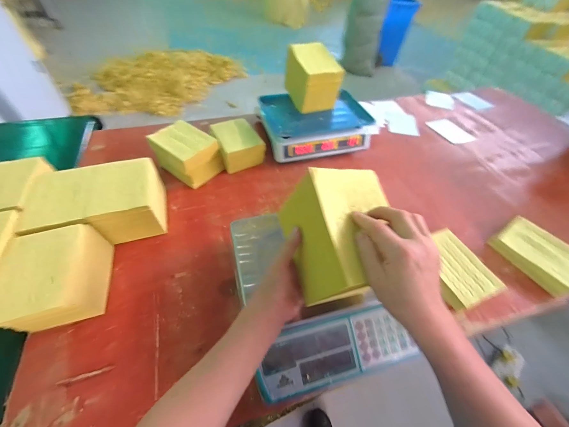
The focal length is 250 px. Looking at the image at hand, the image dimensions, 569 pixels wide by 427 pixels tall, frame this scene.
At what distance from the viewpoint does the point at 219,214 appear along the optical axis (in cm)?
64.3

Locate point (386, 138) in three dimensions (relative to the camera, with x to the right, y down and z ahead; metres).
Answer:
(0.359, -0.263, 0.863)

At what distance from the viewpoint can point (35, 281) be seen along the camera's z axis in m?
0.40

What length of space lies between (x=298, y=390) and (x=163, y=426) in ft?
0.68

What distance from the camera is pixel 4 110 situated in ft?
5.21

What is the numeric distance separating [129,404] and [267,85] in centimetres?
275.7

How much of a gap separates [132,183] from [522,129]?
1.49m

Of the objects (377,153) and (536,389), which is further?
(536,389)

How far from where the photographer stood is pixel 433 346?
265 mm

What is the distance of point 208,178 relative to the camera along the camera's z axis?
0.71 metres

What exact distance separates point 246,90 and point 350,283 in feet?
9.09

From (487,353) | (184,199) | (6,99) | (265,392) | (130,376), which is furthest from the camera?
(6,99)

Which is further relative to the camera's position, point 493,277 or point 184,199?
point 184,199

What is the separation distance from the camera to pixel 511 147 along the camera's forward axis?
0.86 metres

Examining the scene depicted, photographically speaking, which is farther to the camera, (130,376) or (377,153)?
(377,153)

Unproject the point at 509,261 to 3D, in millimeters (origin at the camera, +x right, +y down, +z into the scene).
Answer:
(539, 116, 589)

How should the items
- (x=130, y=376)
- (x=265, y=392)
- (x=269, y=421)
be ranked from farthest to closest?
1. (x=269, y=421)
2. (x=130, y=376)
3. (x=265, y=392)

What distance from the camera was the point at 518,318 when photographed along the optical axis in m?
0.51

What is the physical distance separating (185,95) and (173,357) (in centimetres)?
266.8

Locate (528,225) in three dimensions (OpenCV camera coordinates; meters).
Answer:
(0.616, 0.030, 0.622)

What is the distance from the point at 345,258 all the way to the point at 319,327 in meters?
0.18

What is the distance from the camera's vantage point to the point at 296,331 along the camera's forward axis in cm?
40.5

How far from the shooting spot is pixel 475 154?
0.81 metres
